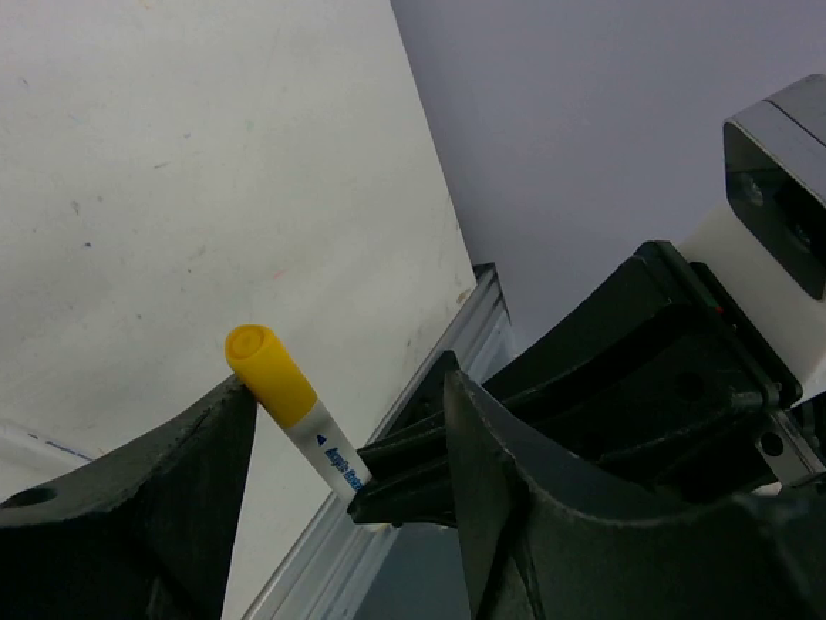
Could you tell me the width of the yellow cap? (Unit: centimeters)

1.2 centimeters

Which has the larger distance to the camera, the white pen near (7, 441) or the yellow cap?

the white pen

